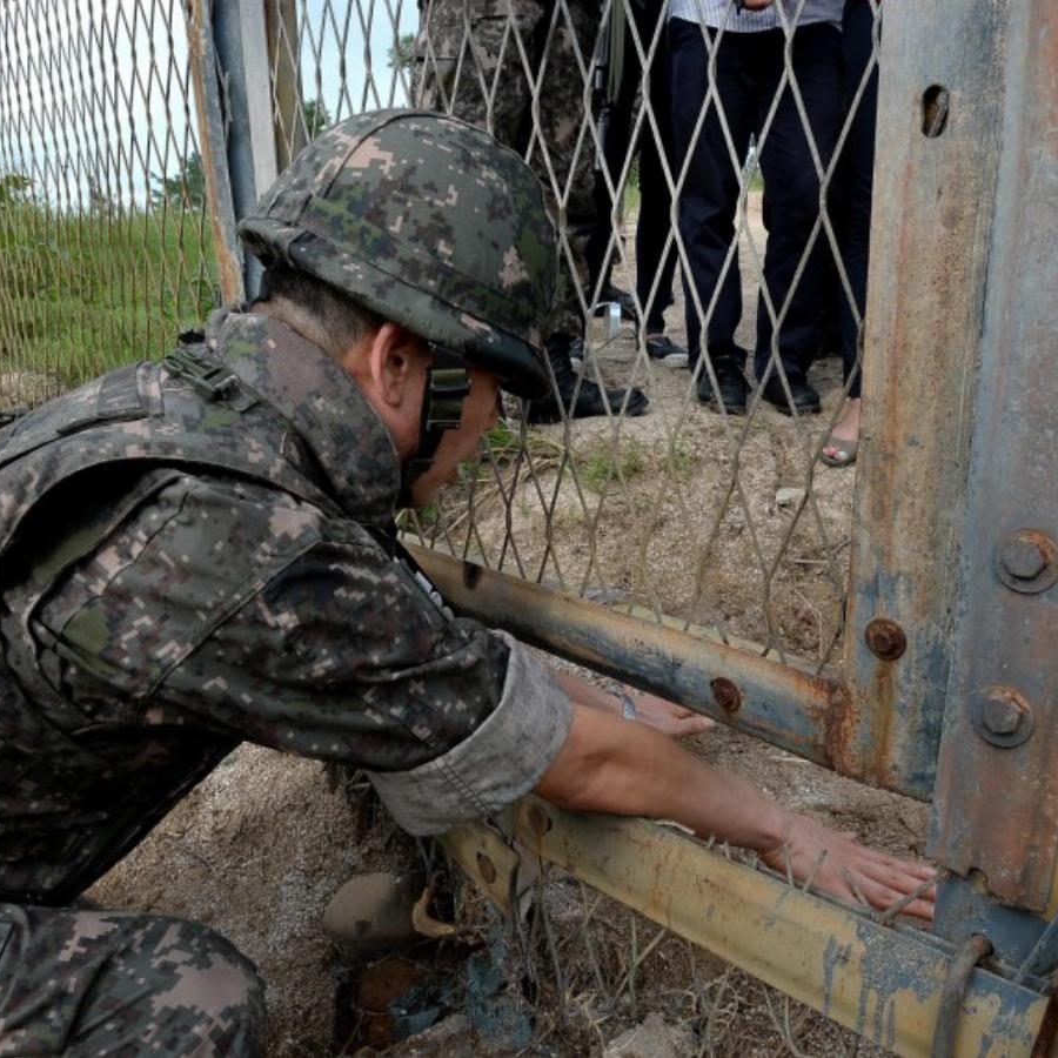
What distance is the camouflage helmet at column 421, row 234 from the camera at? I need it in meters. 1.29 m
Which one is closer to the lens, pixel column 703, row 212 or the camouflage sleeve at column 301, row 650, in this image? the camouflage sleeve at column 301, row 650
At what distance from the camera does pixel column 35, row 852 appear? I need it in meters. 1.39 m
Looking at this photo, what's the depth of pixel column 2, row 811? I need it in meters. 1.32 m
Looking at this photo, what's the depth of pixel column 930, row 352? I need it in meters. 1.08 m
